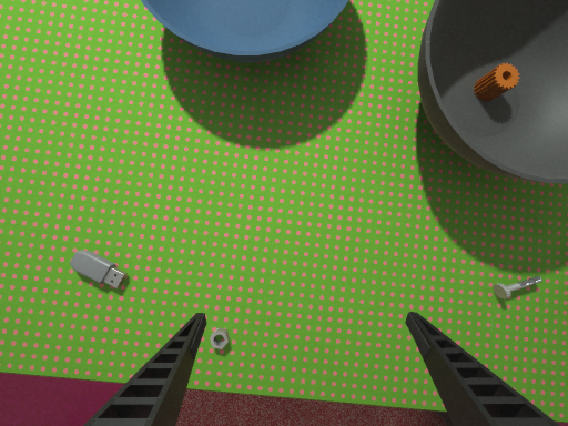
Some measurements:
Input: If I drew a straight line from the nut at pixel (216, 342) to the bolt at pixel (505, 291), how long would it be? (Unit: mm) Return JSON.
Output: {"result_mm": 237}
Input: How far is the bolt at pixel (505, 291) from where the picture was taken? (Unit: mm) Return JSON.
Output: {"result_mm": 192}
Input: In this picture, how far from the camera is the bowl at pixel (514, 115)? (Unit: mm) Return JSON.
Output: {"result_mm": 209}
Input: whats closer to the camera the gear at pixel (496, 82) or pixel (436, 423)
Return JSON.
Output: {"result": "gear at pixel (496, 82)"}
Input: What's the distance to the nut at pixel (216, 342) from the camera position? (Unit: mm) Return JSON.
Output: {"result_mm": 188}
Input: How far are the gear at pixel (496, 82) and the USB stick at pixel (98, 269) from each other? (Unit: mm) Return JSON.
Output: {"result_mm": 347}
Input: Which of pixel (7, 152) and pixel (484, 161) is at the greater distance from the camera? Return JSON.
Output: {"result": "pixel (7, 152)"}
